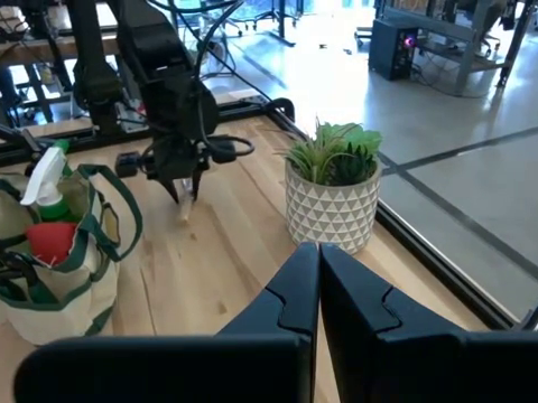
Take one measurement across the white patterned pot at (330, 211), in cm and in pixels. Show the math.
Actual size ≈ 12.0 cm
Edges: (287, 206), (376, 209)
Size in pixels = √((376 - 287)² + (209 - 206)²) = 89 px
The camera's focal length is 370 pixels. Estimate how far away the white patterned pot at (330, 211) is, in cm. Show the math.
Depth = focal length × actual size / size in pixels = 370 × 12.0 / 89 = 49.9 cm
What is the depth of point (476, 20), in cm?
292.1
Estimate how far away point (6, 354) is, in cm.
40.0
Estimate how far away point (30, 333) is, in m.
0.368
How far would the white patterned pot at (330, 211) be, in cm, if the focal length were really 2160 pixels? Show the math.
Depth = focal length × actual size / size in pixels = 2160 × 12.0 / 89 = 291.2 cm
